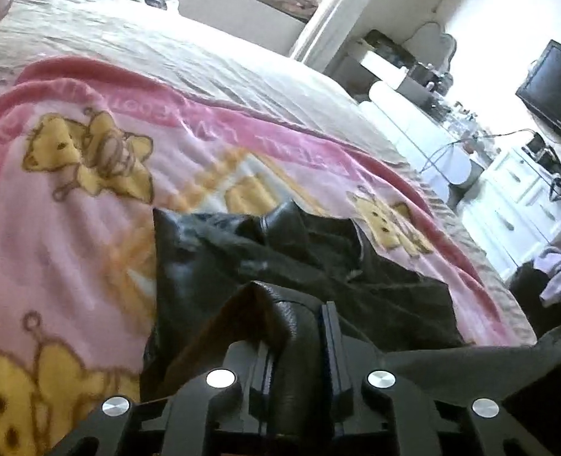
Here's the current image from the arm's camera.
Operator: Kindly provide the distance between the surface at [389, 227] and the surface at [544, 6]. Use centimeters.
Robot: ~236.1 cm
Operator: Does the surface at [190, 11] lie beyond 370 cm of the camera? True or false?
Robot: false
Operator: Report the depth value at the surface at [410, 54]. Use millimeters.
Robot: ~2545 mm
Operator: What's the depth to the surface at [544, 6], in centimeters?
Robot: ~143.8 cm
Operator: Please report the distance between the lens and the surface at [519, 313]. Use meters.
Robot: ~0.726 m
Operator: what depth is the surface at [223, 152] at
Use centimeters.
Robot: ~58.4 cm
